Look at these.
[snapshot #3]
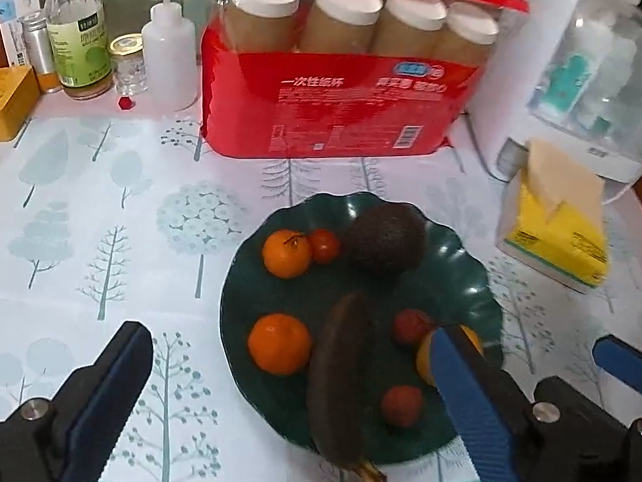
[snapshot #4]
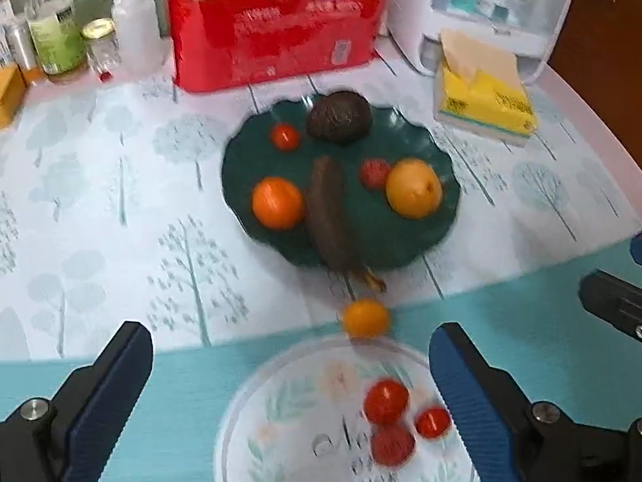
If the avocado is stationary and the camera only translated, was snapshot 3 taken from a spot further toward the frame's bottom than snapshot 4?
no
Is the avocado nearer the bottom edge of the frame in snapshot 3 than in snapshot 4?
yes
